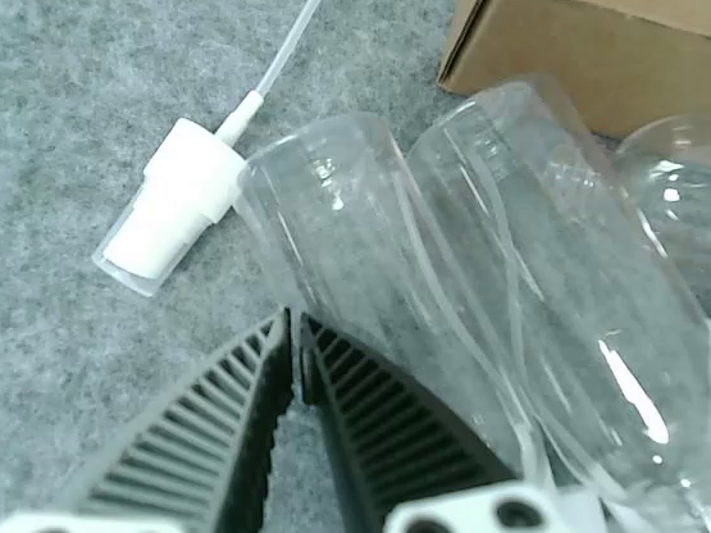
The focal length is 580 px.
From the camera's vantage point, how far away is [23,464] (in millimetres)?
159

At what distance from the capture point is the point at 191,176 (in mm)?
163

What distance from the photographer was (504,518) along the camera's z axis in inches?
2.94

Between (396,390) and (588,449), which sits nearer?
(396,390)

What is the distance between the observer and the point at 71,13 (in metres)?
0.19

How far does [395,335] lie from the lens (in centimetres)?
14.9

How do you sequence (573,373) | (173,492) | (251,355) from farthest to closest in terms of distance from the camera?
(573,373), (251,355), (173,492)

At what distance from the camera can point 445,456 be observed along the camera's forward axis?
0.09 meters

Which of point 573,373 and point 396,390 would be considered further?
point 573,373

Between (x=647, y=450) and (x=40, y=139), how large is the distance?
192 millimetres

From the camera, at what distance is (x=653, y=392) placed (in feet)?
0.47

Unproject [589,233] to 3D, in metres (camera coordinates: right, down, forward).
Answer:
(0.062, -0.009, 0.155)

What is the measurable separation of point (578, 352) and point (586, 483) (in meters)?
0.03

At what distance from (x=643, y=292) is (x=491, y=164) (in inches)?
2.04

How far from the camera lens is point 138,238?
6.36 inches

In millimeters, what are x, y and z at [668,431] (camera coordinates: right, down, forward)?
(76, 40, 141)

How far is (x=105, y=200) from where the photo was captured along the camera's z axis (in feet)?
0.58

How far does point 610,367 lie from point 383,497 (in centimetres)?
8.9

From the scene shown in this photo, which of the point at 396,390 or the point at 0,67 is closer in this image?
the point at 396,390

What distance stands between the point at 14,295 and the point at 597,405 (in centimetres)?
16.4

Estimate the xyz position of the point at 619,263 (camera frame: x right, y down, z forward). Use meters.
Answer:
(0.069, -0.001, 0.153)

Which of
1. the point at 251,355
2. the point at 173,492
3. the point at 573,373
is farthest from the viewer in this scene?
the point at 573,373

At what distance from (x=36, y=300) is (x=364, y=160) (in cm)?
10.4
